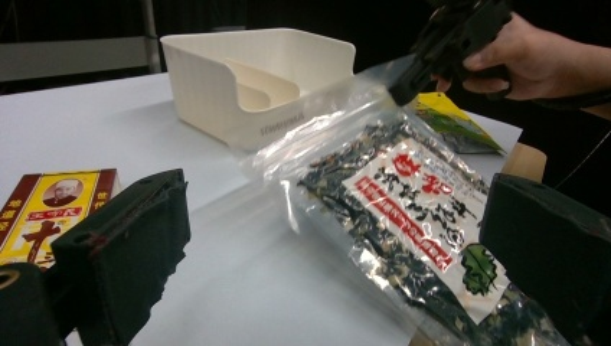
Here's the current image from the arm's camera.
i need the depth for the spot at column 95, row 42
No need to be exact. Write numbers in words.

One hundred fifty-six centimetres

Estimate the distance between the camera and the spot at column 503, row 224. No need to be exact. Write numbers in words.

Eight centimetres

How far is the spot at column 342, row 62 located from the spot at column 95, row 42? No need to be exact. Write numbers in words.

One hundred sixty-five centimetres

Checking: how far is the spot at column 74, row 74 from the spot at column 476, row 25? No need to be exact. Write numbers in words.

One hundred ninety centimetres

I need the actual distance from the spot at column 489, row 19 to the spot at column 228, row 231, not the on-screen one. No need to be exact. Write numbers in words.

Twenty-eight centimetres

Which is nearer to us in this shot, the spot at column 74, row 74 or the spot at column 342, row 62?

The spot at column 342, row 62

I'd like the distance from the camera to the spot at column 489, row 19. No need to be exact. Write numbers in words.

Twenty-six centimetres

